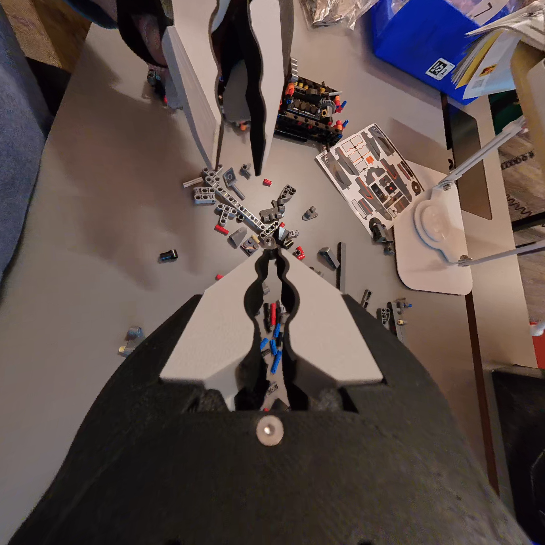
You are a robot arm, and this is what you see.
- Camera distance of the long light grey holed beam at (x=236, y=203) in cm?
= 26.3
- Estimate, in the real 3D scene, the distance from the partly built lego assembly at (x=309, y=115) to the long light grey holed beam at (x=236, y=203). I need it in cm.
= 16.6
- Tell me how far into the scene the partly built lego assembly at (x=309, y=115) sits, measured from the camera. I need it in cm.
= 30.6
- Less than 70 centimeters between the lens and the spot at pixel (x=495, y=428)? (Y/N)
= Y.
